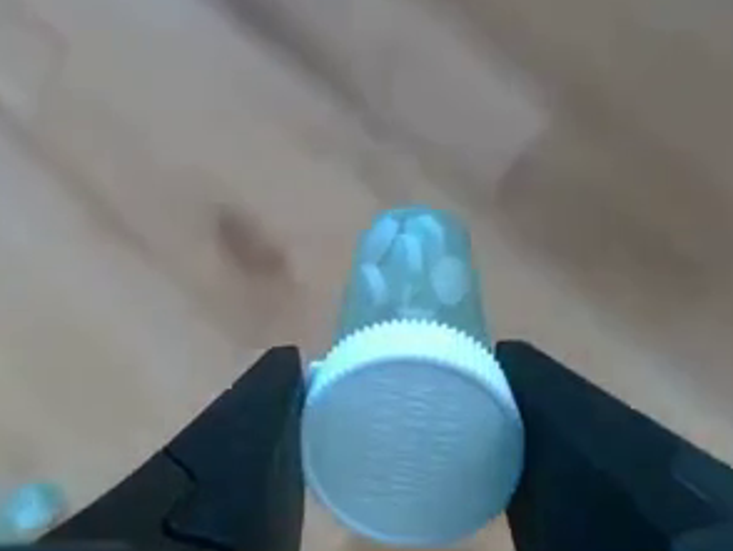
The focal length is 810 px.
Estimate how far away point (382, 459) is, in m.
0.090
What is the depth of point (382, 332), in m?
0.090
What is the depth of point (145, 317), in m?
0.325
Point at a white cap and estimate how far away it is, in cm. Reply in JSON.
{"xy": [407, 422], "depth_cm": 8.8}
